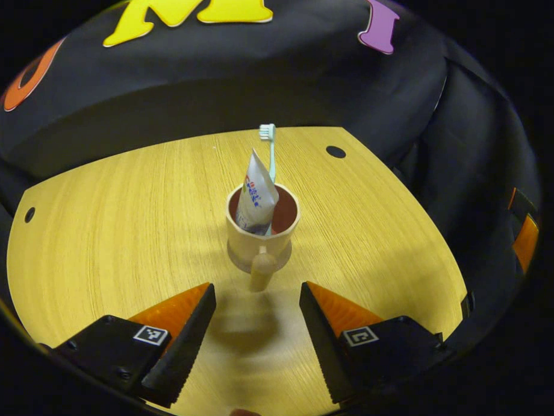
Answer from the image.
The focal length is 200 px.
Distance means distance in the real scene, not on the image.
[INFO] Distance (the point at (330, 325), the point at (233, 76)): 44 cm
[INFO] camera range to the point at (113, 178): 29 cm
[INFO] the point at (330, 325) observed depth: 8 cm
